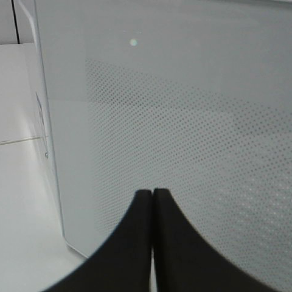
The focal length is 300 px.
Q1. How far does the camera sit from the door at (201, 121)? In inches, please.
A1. Roughly 6.6 in.

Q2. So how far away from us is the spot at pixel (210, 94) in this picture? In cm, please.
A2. Maybe 15.9 cm.

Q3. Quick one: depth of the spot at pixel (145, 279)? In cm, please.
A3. 6.5 cm from the camera.

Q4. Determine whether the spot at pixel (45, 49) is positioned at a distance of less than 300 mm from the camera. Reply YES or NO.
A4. YES.

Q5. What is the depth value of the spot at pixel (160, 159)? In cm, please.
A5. Approximately 19.1 cm.

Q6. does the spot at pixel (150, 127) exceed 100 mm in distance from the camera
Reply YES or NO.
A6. YES.

